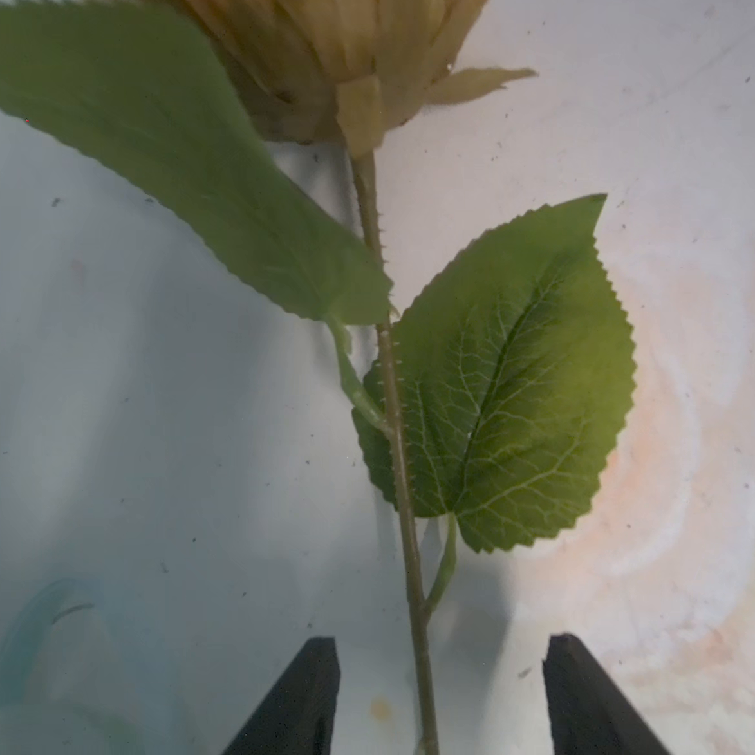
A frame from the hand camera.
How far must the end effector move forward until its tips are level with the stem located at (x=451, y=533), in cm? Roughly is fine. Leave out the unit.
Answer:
3
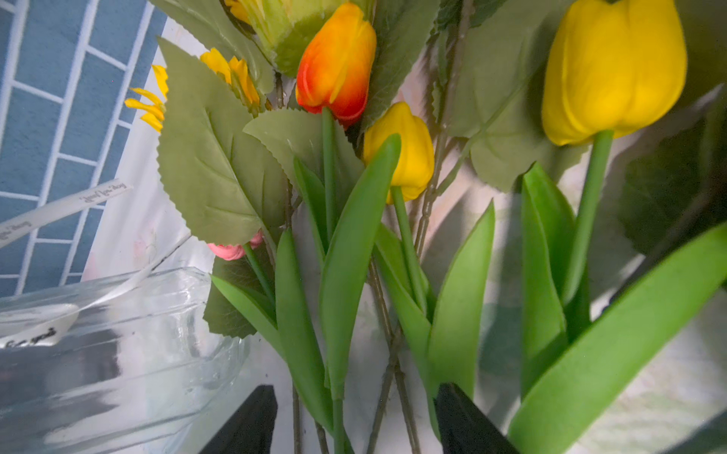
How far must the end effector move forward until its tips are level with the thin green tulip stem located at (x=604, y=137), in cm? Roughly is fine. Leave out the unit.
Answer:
3
